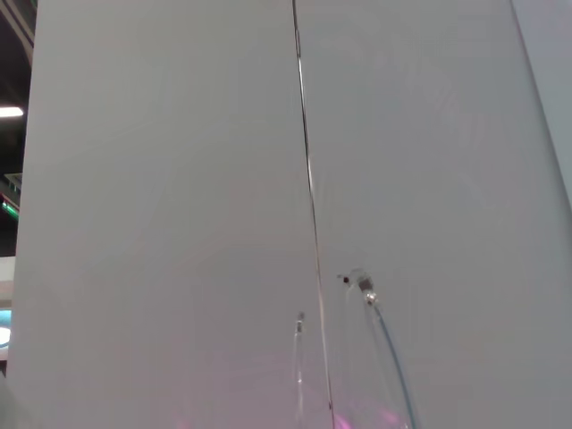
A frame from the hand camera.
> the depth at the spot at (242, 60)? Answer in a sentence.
It's 32.1 inches away.
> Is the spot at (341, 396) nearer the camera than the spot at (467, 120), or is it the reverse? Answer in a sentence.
The spot at (341, 396) is in front.
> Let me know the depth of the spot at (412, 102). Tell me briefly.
Depth: 31.3 inches.
